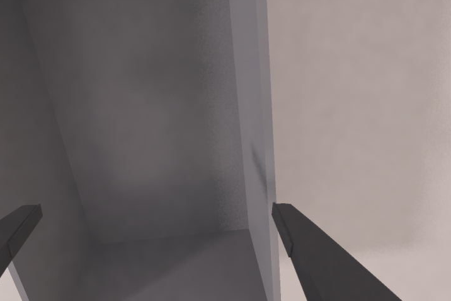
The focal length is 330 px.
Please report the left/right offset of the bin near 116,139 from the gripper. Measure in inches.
Left: 1.4 inches.
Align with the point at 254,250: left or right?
Right.
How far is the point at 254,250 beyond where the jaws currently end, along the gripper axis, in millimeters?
~80 millimeters.
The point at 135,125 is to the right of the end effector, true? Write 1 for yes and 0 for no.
0
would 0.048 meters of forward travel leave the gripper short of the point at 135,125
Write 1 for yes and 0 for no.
1
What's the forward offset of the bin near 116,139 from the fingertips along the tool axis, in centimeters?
~10.7 centimeters.
